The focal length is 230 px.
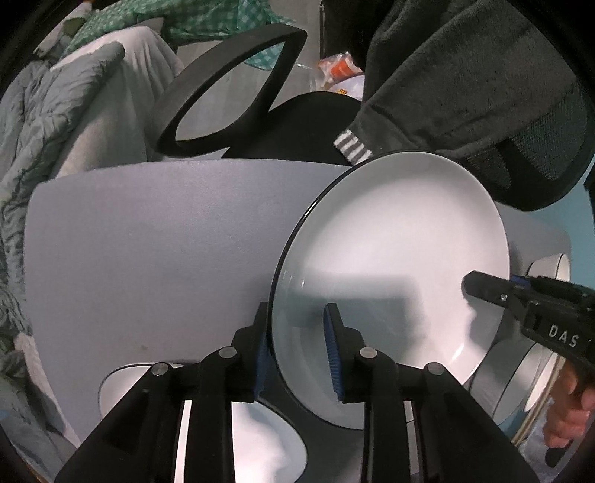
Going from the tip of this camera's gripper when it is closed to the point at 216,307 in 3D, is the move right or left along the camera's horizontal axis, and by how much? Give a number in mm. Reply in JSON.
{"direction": "left", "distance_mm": 51}

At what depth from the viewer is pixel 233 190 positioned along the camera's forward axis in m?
0.137

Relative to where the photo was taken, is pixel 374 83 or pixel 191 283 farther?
pixel 374 83

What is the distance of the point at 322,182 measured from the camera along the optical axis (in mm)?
145

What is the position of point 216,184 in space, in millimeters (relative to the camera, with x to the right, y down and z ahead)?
(-51, -43, 136)

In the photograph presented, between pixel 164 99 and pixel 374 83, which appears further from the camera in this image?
pixel 374 83

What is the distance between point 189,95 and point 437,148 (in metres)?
0.390

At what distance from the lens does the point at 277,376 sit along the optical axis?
0.143 m

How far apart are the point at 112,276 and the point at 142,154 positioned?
0.702 meters

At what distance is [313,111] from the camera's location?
0.352 meters

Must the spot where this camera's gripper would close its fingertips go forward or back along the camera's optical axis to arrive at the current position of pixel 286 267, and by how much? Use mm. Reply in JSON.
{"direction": "back", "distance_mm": 26}

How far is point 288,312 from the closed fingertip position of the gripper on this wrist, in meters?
0.022

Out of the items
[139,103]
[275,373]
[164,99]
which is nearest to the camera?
[275,373]

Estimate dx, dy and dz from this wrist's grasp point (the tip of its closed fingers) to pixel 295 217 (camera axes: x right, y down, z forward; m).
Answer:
(0.000, -0.056, 0.012)

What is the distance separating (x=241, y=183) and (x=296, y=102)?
312 millimetres

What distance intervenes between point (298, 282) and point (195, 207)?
8.2 centimetres

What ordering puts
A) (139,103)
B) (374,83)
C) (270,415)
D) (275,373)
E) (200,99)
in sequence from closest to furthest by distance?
1. (270,415)
2. (275,373)
3. (374,83)
4. (139,103)
5. (200,99)

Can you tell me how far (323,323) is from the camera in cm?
11.6

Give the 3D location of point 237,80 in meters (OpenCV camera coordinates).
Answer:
(-0.252, -0.744, 0.762)

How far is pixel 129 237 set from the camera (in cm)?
12.8

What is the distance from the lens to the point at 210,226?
0.136 m

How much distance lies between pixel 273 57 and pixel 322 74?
0.944ft

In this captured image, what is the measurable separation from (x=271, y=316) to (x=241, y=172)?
92 millimetres

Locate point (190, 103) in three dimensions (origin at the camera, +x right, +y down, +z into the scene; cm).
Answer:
(-11.7, -16.5, 19.5)

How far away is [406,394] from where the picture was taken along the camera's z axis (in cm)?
6.2

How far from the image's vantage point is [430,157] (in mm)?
108
